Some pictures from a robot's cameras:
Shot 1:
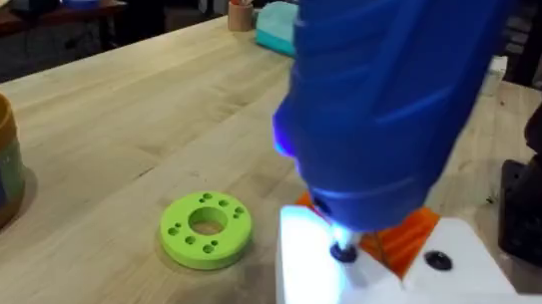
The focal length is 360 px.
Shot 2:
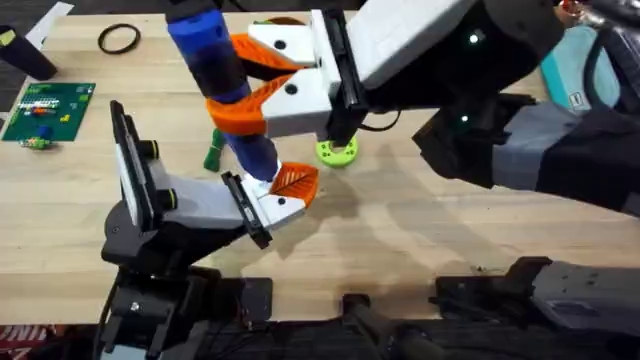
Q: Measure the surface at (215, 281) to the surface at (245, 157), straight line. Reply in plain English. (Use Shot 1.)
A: They're about 19.0 cm apart.
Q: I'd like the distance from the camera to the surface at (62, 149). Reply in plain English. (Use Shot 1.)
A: Its depth is about 44.2 cm.
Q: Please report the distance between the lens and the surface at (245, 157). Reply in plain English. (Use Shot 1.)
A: Estimated at 47.4 cm.
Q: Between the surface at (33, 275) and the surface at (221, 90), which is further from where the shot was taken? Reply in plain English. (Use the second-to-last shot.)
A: The surface at (221, 90) is further.
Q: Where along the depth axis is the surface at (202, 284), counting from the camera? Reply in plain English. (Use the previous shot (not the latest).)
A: 31.5 cm from the camera.
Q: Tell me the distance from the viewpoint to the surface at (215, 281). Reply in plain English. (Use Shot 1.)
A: 31.8 cm, roughly.
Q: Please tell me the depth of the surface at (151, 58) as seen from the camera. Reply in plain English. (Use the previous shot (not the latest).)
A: It's 69.4 cm away.
